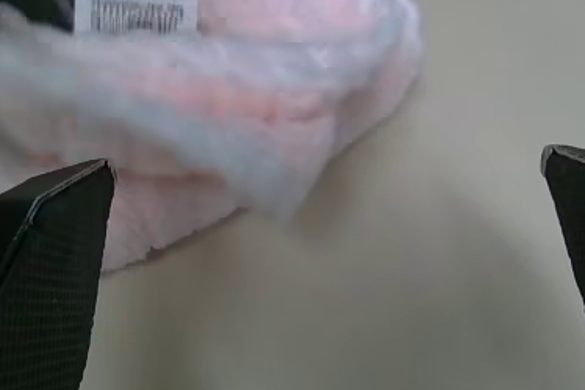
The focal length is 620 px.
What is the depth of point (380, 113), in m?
0.178
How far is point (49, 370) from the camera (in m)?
0.072
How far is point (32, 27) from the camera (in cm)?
11.3
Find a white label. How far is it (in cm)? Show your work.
Pixel: (136, 13)
Edges: (75, 10), (197, 10)
Size in pixels = 197 - 75 = 122 px
Actual size ~ 2.5 cm
Depth = focal length * actual size / size in pixels = 620 * 2.5 / 122 = 12.7 cm
